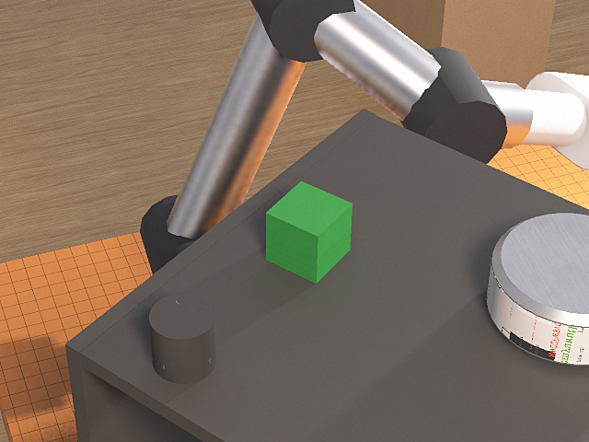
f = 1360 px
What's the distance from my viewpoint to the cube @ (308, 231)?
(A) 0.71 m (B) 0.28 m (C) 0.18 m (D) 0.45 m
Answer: (A) 0.71 m
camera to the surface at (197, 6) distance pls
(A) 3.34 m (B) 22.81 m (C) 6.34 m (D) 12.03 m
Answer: (A) 3.34 m
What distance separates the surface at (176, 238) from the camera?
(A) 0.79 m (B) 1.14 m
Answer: (B) 1.14 m
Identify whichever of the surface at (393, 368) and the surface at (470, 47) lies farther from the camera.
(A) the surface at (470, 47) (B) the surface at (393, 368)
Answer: (A) the surface at (470, 47)
